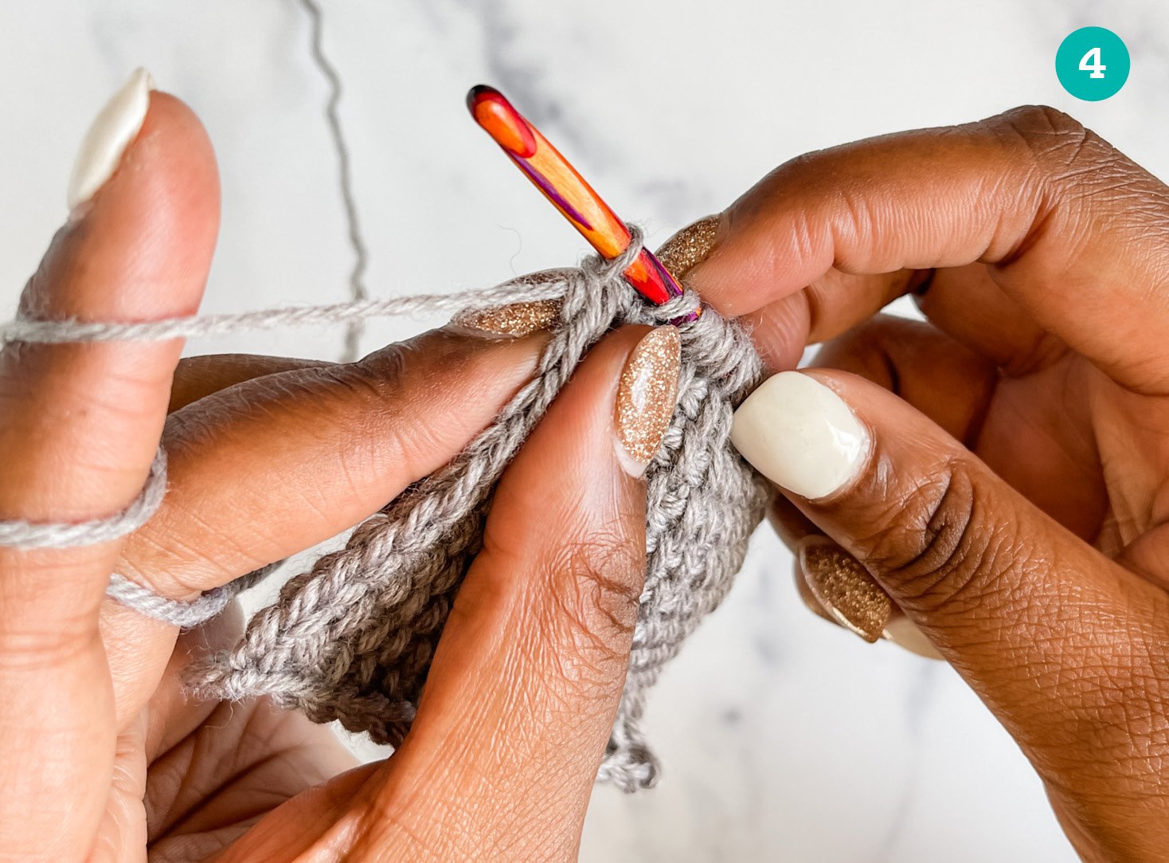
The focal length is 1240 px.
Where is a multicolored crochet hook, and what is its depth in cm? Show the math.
Position in the image: (567, 192)
Edge pixels: (471, 89), (691, 318)
Span in the image = √((691 − 471)² + (318 − 89)²) = 318 px
Real span ≈ 4.0 cm
Distance = focal length × real span / span in the image = 1240 × 4.0 / 318 = 15.6 cm
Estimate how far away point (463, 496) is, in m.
0.172
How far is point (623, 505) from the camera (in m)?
0.169
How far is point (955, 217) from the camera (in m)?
0.186
